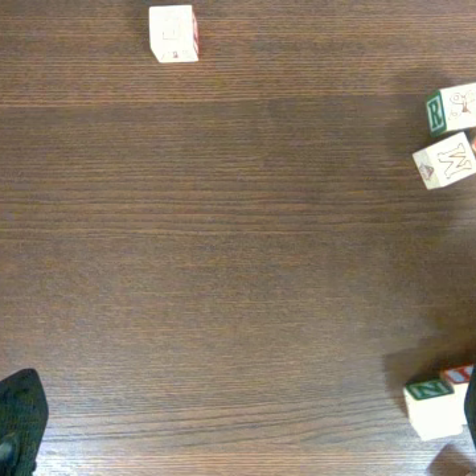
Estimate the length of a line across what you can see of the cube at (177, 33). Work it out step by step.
Real span ≈ 3.4 cm
Edges: (150, 33), (197, 33)
Span in pixels = 197 - 150 = 47 px
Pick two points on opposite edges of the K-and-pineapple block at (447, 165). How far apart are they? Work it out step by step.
Real span ≈ 3.0 cm
Edges: (438, 143), (454, 182)
Span in pixels = sqrt((454 - 438)^2 + (182 - 143)^2) = 42 px
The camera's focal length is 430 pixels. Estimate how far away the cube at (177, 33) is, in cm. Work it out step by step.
Depth = focal length * real span / span in pixels = 430 * 3.4 / 47 = 31.1 cm
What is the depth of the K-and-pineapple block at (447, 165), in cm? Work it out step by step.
Depth = focal length * real span / span in pixels = 430 * 3.0 / 42 = 30.7 cm
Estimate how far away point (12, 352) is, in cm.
34.2
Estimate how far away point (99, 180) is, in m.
0.337
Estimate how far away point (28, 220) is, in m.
0.338
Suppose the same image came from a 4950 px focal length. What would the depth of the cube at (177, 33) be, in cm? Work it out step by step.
Depth = focal length * real span / span in pixels = 4950 * 3.4 / 47 = 358.1 cm
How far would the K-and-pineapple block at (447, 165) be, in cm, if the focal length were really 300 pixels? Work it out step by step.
Depth = focal length * real span / span in pixels = 300 * 3.0 / 42 = 21.4 cm
